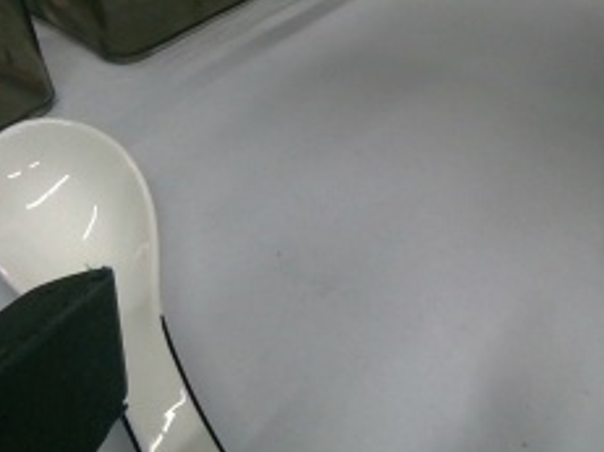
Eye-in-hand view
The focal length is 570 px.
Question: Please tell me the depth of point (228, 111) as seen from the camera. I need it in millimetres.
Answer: Roughly 205 mm from the viewpoint.

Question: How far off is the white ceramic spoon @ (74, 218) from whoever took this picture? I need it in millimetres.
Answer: Depth: 153 mm.

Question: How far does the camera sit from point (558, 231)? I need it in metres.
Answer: I'd say 0.175 m.

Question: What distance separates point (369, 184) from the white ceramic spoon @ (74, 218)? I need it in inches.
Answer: roughly 3.5 in

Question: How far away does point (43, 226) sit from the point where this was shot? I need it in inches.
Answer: 5.9 in from the camera.

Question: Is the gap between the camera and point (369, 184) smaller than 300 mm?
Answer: yes

